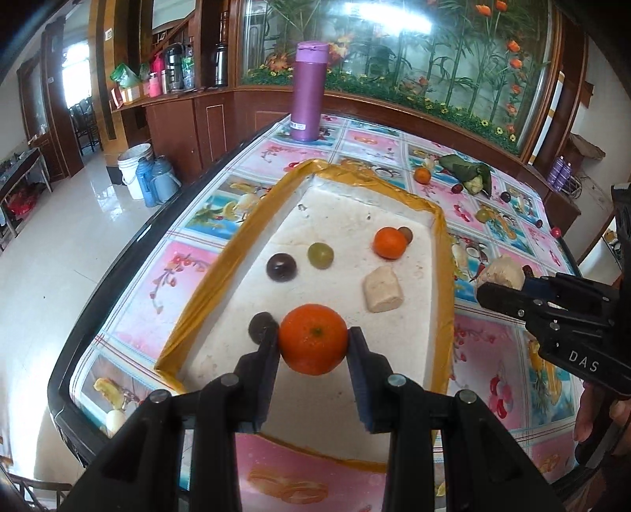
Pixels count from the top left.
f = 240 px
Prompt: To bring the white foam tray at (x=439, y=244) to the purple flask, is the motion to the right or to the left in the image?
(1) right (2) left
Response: (2) left

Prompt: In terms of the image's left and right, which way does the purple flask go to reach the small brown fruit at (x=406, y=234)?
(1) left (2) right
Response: (2) right

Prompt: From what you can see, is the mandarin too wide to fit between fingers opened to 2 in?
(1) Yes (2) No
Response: (2) No

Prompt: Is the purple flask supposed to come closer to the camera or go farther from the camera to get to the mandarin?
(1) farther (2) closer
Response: (2) closer

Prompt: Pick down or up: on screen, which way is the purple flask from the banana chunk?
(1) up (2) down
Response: (1) up

